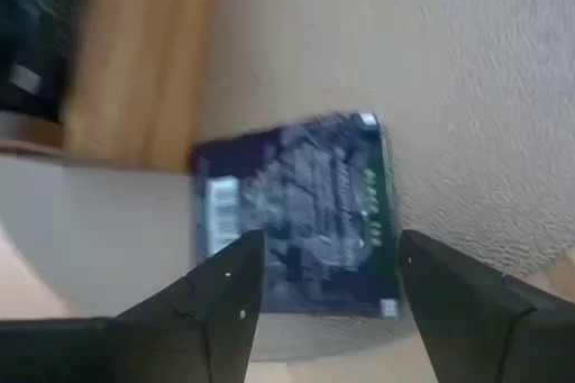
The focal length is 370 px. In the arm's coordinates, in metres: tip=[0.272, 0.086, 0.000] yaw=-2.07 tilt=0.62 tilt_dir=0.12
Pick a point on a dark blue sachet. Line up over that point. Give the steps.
Dark blue sachet: at (295, 209)
Where the gripper would land: (339, 244)
Error right in the image ≈ -0.015 m
Error up in the image ≈ 0.010 m
Image right, in the arm's axes = (cos(yaw), sin(yaw)) = (cos(-2.07), sin(-2.07)) = (-0.479, -0.878)
Image up, in the arm's axes = (-sin(yaw), cos(yaw)) = (0.878, -0.479)
Move = error right × image right + error up × image up = -0.015 × (-0.479, -0.878) + 0.010 × (0.878, -0.479) = (0.016, 0.008) m
Goal = tip + move = (0.272, 0.086) + (0.016, 0.008) = (0.288, 0.094) m
Distance to move = √(0.016² + 0.008²) = 0.018 m
Lined up already (within 0.02 m)? 0.018 < 0.02, so yes
